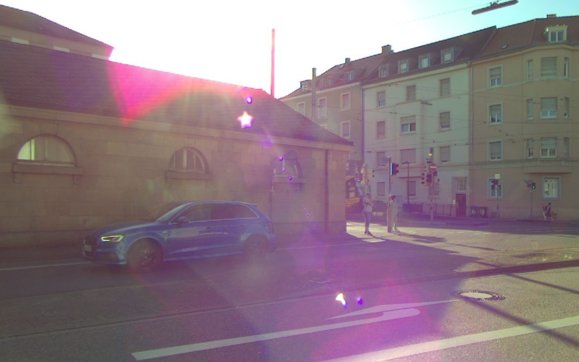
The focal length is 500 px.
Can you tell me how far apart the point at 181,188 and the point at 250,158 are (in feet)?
9.74

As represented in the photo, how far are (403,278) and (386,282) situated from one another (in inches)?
19.0

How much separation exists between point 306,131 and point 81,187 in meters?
8.95

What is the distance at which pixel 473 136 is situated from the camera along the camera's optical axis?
48.0 meters

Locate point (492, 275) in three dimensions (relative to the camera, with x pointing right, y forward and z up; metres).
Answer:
(3.68, 8.85, -1.64)

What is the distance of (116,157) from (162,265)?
18.0ft

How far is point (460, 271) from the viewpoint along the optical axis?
9.29m

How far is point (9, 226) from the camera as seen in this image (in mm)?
12839

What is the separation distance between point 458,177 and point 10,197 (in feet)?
148

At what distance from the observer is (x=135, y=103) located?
50.8 ft

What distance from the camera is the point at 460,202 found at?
41.5 meters

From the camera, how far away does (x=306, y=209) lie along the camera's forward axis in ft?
65.1

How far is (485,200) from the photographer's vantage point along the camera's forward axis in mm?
46878

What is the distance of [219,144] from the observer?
1710 cm

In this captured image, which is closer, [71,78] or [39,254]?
[39,254]

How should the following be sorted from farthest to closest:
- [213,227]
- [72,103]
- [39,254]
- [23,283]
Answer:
1. [72,103]
2. [39,254]
3. [213,227]
4. [23,283]

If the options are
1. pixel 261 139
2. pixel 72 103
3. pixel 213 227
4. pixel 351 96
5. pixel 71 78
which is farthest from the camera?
pixel 351 96

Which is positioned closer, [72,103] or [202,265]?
[202,265]

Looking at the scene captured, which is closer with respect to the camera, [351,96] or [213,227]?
[213,227]

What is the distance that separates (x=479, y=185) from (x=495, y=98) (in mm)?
7932

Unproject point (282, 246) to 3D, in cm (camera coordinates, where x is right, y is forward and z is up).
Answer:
(-17, 1201, -154)

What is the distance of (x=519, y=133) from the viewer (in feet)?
146

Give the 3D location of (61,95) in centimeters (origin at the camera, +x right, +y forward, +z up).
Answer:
(-630, 1394, 225)
